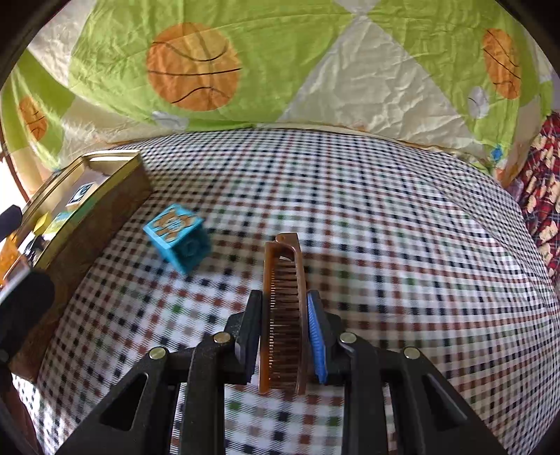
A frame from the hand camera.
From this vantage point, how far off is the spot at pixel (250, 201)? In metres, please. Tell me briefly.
0.198 metres.

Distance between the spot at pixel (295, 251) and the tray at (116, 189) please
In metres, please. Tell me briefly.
About 0.179 metres, straight-line.

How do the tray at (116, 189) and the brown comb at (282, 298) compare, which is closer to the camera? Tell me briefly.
Looks like the brown comb.

